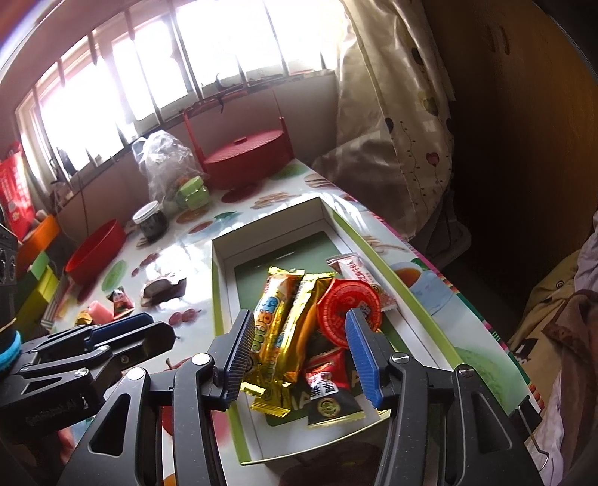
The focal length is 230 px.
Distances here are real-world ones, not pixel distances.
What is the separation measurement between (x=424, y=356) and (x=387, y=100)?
0.608 meters

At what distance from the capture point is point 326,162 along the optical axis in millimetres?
684

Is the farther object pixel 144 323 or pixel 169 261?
pixel 169 261

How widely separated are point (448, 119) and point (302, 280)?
598 mm

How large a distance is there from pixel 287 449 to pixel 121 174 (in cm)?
80.2

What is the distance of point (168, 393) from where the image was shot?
0.202ft

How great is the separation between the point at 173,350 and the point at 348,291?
19.3 cm

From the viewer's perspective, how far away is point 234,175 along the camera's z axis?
473mm

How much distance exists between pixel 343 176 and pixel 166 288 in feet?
1.817

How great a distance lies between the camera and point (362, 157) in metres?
0.587

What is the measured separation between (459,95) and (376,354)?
836 mm

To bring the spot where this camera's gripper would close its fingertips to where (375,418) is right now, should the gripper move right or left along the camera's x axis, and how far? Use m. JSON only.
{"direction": "right", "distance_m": 0.051}

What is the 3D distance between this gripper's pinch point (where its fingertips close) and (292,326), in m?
0.045

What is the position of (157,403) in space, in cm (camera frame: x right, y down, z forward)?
(-5.2, 5.6, 6.0)

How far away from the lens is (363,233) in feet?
0.871

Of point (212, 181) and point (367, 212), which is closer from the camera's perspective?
point (367, 212)

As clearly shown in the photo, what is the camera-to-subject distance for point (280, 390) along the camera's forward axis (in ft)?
0.449

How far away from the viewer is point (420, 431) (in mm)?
40

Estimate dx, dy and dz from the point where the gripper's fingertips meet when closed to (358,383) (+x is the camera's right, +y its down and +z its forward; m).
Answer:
(0.042, 0.057, 0.014)

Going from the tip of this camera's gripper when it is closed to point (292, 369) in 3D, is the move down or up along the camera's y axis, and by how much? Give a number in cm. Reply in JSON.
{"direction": "down", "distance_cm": 4.5}

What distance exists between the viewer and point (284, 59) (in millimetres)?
543

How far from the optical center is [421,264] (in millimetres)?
207

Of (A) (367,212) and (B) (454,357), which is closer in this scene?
(B) (454,357)

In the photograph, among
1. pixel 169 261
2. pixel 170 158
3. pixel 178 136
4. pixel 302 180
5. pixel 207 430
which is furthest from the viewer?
pixel 178 136

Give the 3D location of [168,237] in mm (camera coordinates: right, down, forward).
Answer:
(-257, -32, 403)

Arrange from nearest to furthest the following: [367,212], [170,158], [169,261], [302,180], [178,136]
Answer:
[367,212] < [169,261] < [302,180] < [170,158] < [178,136]

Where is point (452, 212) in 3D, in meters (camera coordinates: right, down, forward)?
(0.484, -0.133, 0.597)
